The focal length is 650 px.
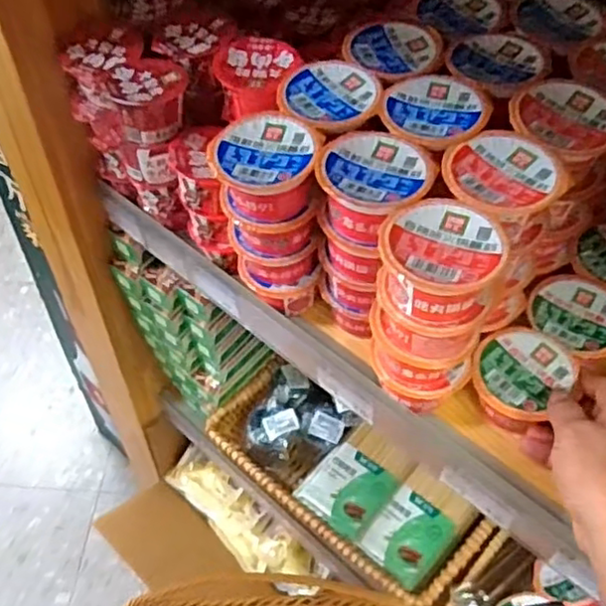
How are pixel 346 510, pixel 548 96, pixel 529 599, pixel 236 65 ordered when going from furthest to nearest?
pixel 346 510 > pixel 529 599 > pixel 236 65 > pixel 548 96

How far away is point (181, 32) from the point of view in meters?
0.550

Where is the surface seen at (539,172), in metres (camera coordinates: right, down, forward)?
(0.152, -0.084, 0.422)

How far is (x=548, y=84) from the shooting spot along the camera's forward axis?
0.468m

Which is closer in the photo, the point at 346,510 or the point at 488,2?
the point at 488,2

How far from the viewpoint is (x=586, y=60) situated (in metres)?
0.490

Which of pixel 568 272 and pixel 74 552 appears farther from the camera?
pixel 74 552

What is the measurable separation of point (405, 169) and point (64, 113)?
1.103 ft

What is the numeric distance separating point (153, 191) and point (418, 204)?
0.263 metres

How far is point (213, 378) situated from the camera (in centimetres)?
83.5

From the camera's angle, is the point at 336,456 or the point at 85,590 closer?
the point at 336,456

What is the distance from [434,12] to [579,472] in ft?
1.233

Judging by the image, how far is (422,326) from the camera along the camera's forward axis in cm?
40.3

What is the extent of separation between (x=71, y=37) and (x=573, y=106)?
1.332ft

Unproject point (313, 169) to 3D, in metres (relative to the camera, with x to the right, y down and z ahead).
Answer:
(0.007, -0.088, 0.429)

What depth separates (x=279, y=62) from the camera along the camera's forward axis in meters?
0.523

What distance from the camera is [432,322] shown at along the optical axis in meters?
0.399

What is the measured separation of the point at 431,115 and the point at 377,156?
0.056 meters

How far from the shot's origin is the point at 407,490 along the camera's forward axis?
2.575ft

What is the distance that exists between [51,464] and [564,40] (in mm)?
1401

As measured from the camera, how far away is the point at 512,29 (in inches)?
20.41

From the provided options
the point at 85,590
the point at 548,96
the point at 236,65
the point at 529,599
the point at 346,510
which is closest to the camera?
the point at 548,96

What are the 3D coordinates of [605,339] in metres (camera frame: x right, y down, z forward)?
(0.227, 0.027, 0.494)
